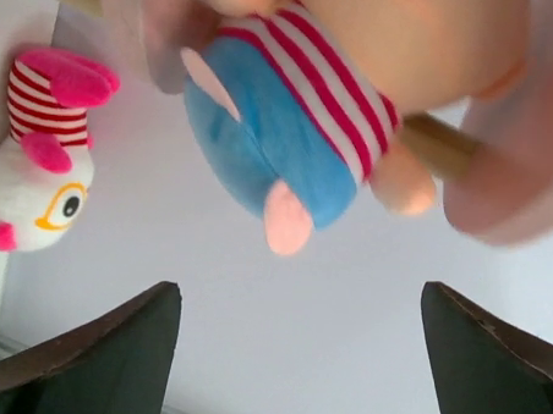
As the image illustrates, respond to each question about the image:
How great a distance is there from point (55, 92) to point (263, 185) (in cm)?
30.3

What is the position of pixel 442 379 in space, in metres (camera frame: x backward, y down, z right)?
(-0.125, 0.047, 0.045)

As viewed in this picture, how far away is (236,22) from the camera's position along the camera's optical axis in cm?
19.3

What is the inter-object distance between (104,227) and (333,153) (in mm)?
448

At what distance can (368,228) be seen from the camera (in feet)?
1.688

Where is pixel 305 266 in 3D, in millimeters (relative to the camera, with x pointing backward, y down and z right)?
(-546, 69, 33)

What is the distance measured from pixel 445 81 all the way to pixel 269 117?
0.072m

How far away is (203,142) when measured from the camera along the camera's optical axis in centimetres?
19.6

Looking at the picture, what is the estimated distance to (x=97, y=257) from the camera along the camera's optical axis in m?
0.592

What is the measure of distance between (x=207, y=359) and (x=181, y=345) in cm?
3.8

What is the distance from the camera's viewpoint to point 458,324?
0.112 metres

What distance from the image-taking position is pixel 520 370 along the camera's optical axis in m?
0.079

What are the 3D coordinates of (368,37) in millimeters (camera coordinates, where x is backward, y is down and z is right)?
(-180, -64, 35)

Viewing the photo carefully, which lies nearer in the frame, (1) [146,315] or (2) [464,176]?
(1) [146,315]

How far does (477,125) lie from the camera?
26.2 cm

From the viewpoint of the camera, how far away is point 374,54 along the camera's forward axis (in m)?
0.183

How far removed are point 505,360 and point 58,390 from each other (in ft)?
0.254

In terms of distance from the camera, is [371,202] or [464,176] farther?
[371,202]

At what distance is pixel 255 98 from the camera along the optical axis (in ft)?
0.595

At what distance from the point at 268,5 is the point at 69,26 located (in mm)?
363

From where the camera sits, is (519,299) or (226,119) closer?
(226,119)

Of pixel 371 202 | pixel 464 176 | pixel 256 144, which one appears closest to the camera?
pixel 256 144

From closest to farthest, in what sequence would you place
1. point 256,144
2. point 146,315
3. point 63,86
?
point 146,315
point 256,144
point 63,86
